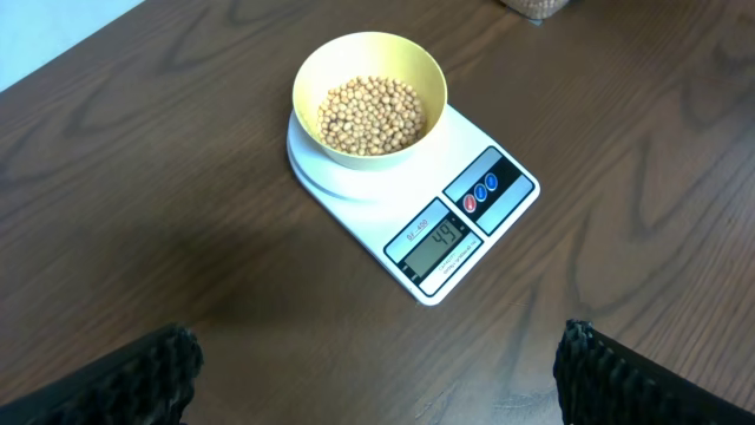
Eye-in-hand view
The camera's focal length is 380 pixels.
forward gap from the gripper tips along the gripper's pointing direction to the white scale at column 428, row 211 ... 0.220 m.
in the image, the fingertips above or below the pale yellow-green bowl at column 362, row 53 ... Below.
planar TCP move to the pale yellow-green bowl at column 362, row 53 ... Left 0.015 m, then up 0.050 m.
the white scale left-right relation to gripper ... Right.
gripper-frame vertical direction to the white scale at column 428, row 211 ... Down.
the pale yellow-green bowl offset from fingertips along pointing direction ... 0.281 m.
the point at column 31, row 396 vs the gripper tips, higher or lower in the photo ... Lower.
